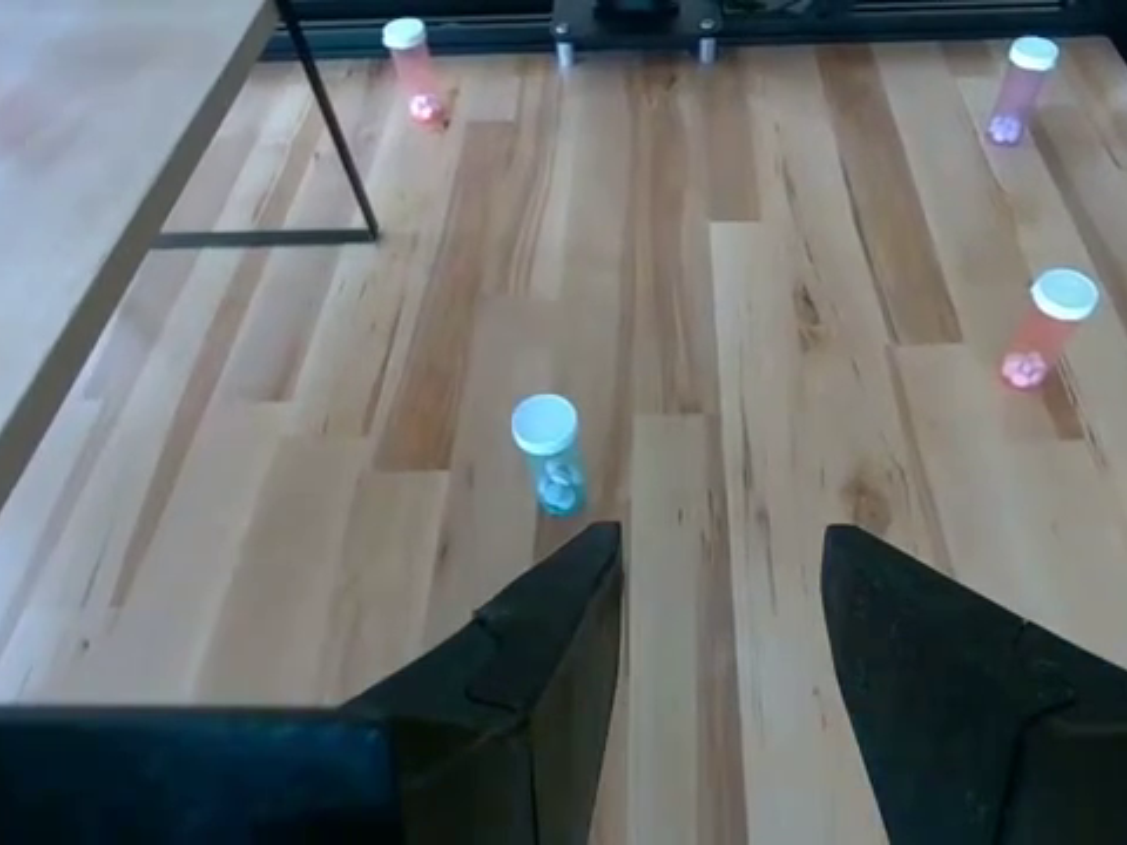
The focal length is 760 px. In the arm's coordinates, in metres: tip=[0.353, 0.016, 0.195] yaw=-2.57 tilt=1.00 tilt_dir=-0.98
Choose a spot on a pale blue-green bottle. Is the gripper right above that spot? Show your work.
Pale blue-green bottle: pixel (545, 451)
Spot straight below the gripper: (717, 828)
Gap right in the picture: about -0.064 m
Gap up in the picture: about 0.126 m
Picture right, in the arm's axes = (cos(yaw), sin(yaw)) = (cos(-2.57), sin(-2.57)) = (-0.841, -0.541)
Picture up, in the arm's axes = (-sin(yaw), cos(yaw)) = (0.541, -0.841)
Move = gap right * picture right + gap up * picture up = -0.064 * (-0.841, -0.541) + 0.126 * (0.541, -0.841) = (0.122, -0.071) m
New position = tip + move = (0.353, 0.016) + (0.122, -0.071) = (0.475, -0.055) m
Length of the move = sqrt(0.122^2 + (-0.071)^2) = 0.141 m
Lined up (within 0.02 m)? 0.141 >= 0.02, so no
